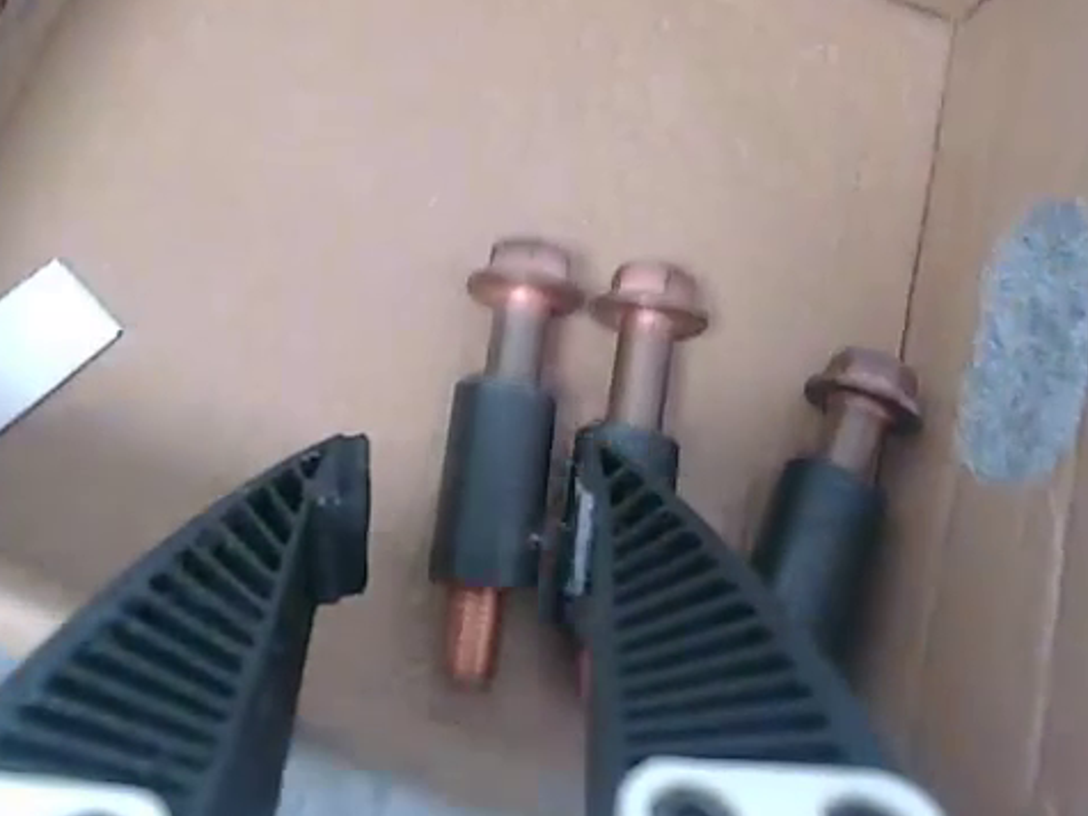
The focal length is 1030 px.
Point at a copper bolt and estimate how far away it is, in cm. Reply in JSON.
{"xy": [864, 390], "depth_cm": 18.2}
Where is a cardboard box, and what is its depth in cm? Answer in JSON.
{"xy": [223, 35], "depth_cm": 20.3}
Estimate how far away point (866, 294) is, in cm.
20.6
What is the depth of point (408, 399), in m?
0.186
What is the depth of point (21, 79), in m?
0.193
